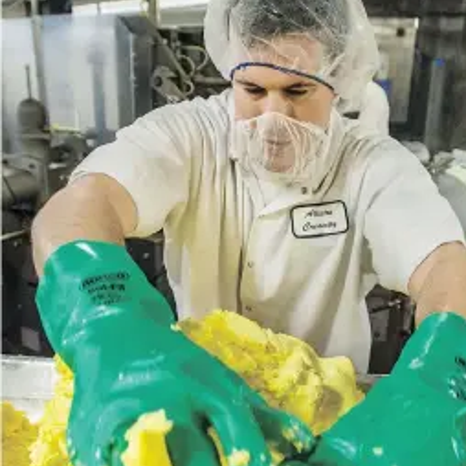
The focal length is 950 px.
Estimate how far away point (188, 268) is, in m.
1.401
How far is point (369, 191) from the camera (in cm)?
131.8
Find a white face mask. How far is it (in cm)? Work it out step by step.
Location: (279, 147)
Edges: (233, 140), (323, 153)
Size in the image = √((323 - 233)² + (153 - 140)²) = 91 px
Real size ≈ 12.3 cm
Distance = focal length × real size / size in the image = 950 × 12.3 / 91 = 128.4 cm
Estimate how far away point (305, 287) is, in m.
1.398
